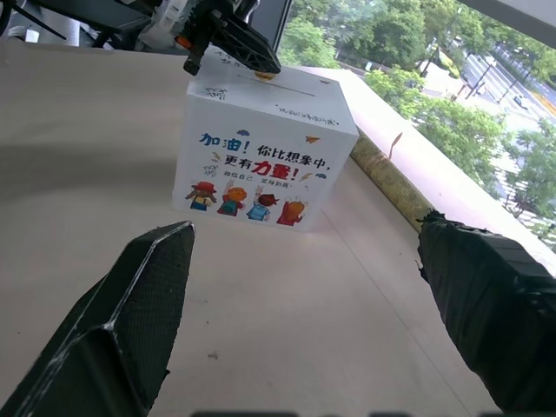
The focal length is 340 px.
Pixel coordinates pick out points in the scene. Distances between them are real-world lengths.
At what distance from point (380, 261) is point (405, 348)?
0.363 feet

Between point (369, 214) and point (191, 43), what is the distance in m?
0.31

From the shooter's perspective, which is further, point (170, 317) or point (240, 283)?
point (240, 283)

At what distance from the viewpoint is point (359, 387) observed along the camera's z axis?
295 millimetres

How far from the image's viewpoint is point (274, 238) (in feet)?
1.31

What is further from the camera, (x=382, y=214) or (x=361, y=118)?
(x=361, y=118)

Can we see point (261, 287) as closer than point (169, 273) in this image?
No

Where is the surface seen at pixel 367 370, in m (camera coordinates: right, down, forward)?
(0.083, 0.149, 0.309)

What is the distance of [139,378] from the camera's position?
0.07 meters

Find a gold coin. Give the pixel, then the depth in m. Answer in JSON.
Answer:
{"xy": [265, 75], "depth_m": 0.379}

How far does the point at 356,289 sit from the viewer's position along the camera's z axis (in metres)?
0.38

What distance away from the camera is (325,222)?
444mm

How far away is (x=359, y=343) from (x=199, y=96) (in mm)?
279

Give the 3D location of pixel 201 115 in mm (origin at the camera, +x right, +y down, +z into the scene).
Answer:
(-72, -88, 329)

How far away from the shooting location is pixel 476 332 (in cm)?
7.5

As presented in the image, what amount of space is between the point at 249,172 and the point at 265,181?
2.1cm

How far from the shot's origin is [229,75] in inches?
14.04

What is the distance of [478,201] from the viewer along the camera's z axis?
0.57 metres
